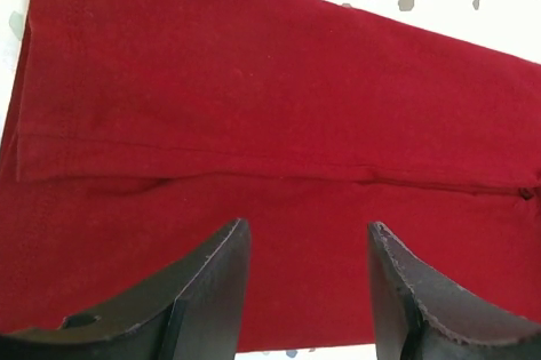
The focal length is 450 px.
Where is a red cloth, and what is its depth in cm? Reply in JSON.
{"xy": [188, 100], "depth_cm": 26.0}
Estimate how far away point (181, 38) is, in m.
0.259
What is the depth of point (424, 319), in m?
0.072
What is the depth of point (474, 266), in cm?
37.0
